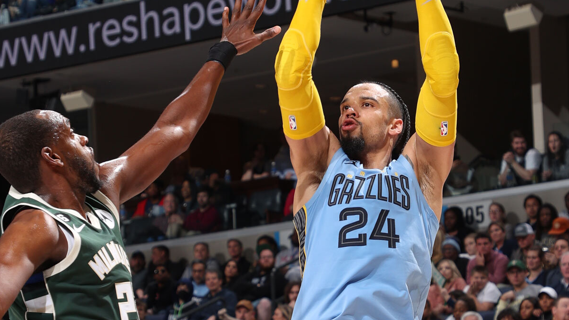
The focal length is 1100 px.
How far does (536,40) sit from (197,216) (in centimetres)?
547

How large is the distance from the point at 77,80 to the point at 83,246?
1410 centimetres

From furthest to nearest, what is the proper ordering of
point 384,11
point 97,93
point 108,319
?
1. point 97,93
2. point 384,11
3. point 108,319

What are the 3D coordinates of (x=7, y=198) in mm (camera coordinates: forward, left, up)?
(3990, 989, -135)

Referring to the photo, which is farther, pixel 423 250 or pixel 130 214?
pixel 130 214

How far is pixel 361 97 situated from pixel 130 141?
1520 centimetres

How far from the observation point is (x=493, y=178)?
536 inches

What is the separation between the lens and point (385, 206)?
4.22 m

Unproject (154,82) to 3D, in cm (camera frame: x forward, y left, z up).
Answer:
(1833, 215, 129)

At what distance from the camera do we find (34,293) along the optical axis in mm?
3820

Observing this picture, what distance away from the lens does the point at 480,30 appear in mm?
16213

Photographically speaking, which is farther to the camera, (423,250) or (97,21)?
(97,21)

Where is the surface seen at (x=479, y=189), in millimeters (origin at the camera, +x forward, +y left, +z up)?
(13661, -2424, -362)

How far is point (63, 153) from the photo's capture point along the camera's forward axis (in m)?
4.03

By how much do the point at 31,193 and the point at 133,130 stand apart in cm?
1593

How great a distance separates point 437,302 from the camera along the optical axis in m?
10.5

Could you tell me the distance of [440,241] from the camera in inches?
473

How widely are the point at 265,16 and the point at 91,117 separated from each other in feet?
18.7

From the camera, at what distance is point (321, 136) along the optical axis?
177 inches

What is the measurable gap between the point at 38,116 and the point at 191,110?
3.17ft

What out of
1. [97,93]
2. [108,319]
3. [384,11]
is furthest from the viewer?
[97,93]

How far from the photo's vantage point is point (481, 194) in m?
13.6
